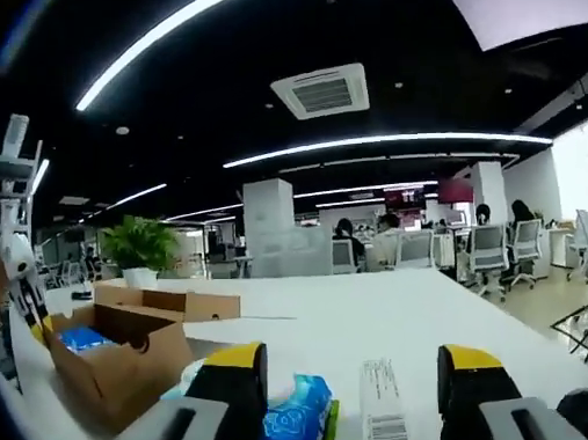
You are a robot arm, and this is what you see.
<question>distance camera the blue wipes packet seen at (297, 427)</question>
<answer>It's roughly 12.4cm from the lens.</answer>
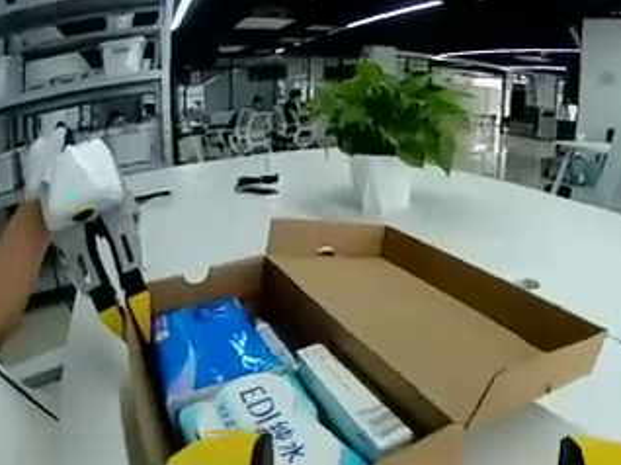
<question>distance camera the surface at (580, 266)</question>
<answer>It's roughly 56.4cm from the lens.</answer>
